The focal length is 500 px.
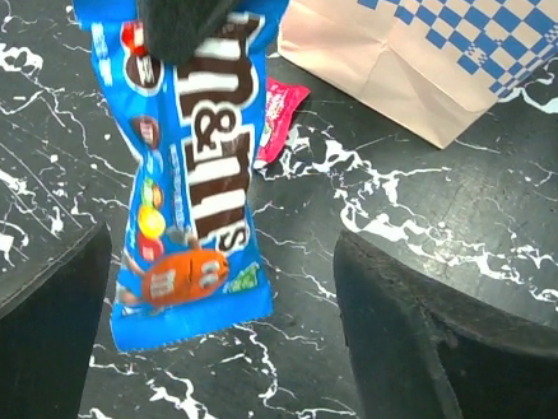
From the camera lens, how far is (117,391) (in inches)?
14.82

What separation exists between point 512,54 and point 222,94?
184mm

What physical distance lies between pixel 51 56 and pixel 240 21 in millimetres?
342

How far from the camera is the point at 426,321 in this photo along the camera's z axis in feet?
0.283

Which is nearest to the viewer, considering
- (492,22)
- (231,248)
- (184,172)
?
(184,172)

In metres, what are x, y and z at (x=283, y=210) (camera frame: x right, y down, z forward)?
(0.003, 0.001, 0.392)

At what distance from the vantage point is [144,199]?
0.148 meters

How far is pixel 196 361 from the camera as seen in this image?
37.9 cm

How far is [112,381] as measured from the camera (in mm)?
377

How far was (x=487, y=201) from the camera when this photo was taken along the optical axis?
0.392 meters

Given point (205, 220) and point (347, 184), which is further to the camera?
point (347, 184)

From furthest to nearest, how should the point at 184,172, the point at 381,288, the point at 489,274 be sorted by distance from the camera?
the point at 489,274
the point at 184,172
the point at 381,288

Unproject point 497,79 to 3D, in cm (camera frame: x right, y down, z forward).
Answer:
(11.9, -7.2, 28.2)

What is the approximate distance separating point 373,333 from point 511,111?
0.341 meters

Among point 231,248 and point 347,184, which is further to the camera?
point 347,184

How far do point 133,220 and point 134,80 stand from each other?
0.145ft

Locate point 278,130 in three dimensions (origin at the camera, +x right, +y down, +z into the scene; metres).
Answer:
(-0.001, -0.062, 0.389)

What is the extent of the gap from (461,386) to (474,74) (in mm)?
256

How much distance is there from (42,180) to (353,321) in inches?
13.55

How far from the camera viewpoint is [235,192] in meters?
0.160

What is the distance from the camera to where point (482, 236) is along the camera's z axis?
1.276ft

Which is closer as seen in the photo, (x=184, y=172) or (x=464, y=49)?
(x=184, y=172)

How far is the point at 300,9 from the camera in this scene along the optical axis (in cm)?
33.7
